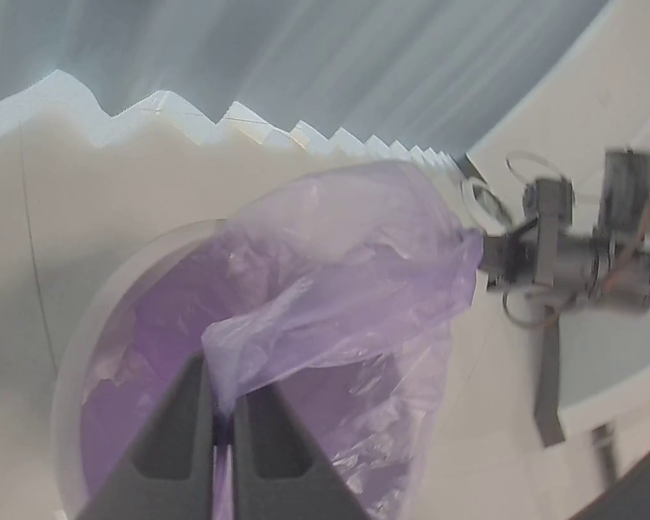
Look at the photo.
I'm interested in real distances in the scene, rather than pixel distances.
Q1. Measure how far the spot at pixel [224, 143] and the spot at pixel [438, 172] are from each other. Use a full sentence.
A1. The spot at pixel [224, 143] and the spot at pixel [438, 172] are 122.9 cm apart.

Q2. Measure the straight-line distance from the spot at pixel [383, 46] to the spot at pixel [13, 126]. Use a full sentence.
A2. Taking depth into account, the spot at pixel [383, 46] and the spot at pixel [13, 126] are 74.4 cm apart.

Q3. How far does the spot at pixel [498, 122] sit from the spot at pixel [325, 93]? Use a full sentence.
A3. Measured point to point, the spot at pixel [325, 93] and the spot at pixel [498, 122] are 141.1 cm apart.

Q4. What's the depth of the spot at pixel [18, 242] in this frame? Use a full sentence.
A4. The spot at pixel [18, 242] sits 26.3 cm from the camera.

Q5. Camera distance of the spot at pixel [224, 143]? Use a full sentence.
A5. The range from the camera to the spot at pixel [224, 143] is 60.2 cm.

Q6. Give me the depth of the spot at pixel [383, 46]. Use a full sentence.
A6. The distance between the lens and the spot at pixel [383, 46] is 65.4 cm.

